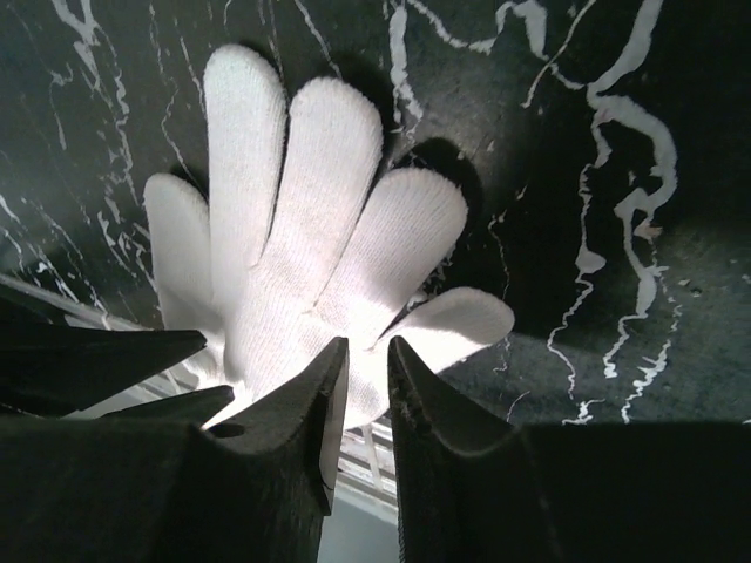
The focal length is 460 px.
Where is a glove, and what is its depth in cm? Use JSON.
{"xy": [283, 269], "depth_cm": 17.0}
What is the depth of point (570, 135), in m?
0.104
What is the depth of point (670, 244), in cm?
10.7
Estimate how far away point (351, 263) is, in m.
0.154
